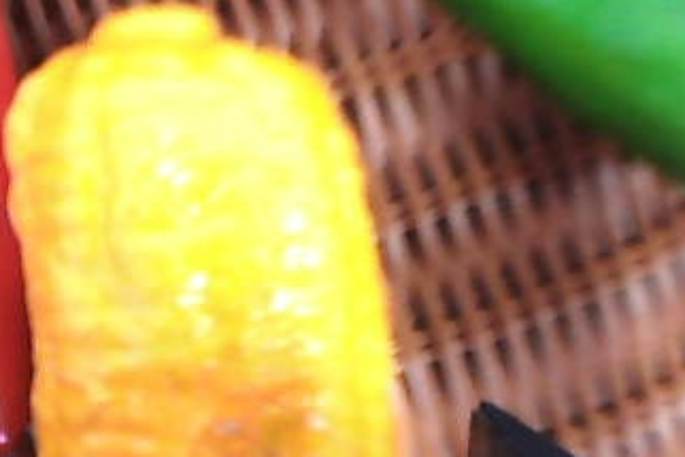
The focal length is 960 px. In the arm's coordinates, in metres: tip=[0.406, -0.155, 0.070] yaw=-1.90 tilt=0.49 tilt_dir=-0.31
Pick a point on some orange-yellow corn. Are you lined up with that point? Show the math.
Orange-yellow corn: at (203, 396)
Going straight down, the gripper lands at: (223, 434)
Offset right in the picture ≈ -0.003 m
Offset up in the picture ≈ 0.005 m
Picture right, in the arm's axes = (cos(yaw), sin(yaw)) = (cos(-1.90), sin(-1.90)) = (-0.323, -0.946)
Picture up, in the arm's axes = (-sin(yaw), cos(yaw)) = (0.946, -0.323)
Move = offset right × picture right + offset up × picture up = -0.003 × (-0.323, -0.946) + 0.005 × (0.946, -0.323) = (0.006, 0.001) m
Target = tip + move = (0.406, -0.155) + (0.006, 0.001) = (0.412, -0.154) m
Distance to move = √(0.006² + 0.001²) = 0.006 m
Lined up (within 0.02 m)? 0.006 < 0.02, so yes
